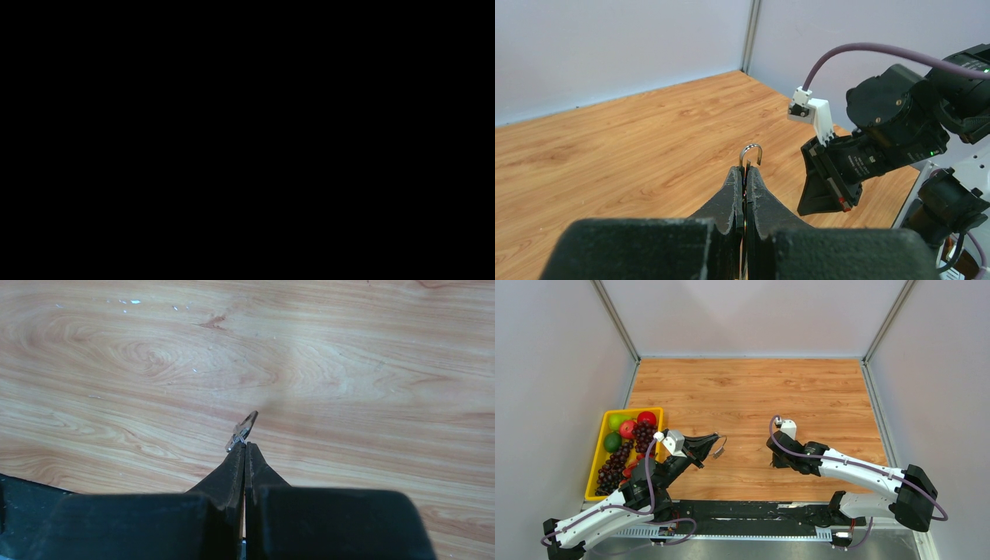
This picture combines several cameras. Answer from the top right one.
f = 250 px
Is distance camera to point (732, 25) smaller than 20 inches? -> no
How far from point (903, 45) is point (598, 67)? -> 31 inches
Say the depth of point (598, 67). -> 25 inches
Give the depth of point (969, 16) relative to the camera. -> 22 inches
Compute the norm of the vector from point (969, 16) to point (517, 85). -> 39 inches
